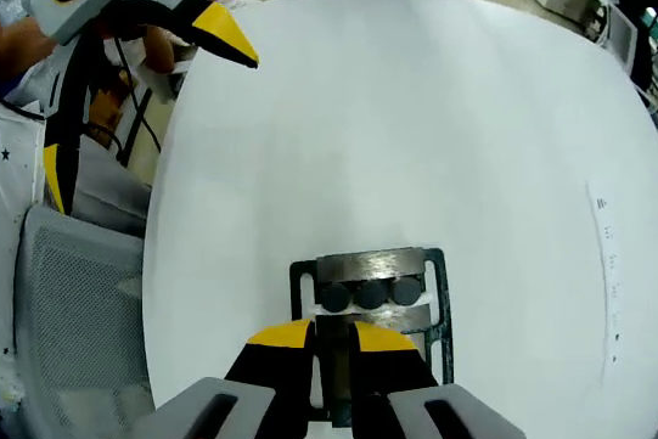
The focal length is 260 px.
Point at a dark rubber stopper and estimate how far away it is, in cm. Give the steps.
Location: (374, 292)
Endpoints: (355, 294), (387, 294)
Size in the image = 387 − 355 = 32 px
Actual size ≈ 2.0 cm
Distance from the camera = focal length × actual size ÷ size in the image = 260 × 2.0 ÷ 32 = 16.2 cm
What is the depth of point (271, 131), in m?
0.28
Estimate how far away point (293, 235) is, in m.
0.24
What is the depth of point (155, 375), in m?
0.20
